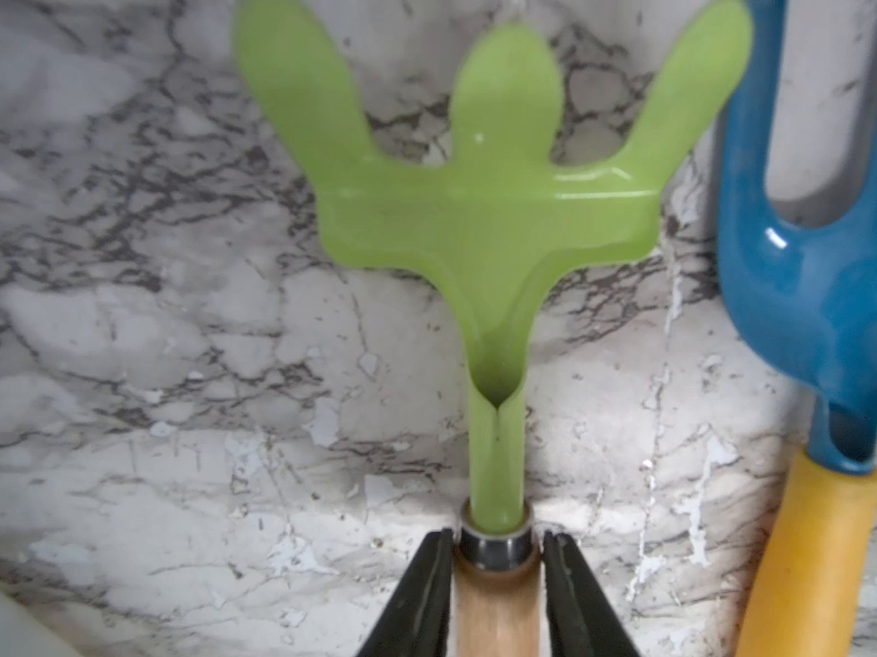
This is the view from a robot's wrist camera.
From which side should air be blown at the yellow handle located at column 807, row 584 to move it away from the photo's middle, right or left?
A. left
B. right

A.

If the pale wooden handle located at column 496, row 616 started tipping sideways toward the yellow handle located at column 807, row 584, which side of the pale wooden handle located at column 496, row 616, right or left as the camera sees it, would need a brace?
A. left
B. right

B.

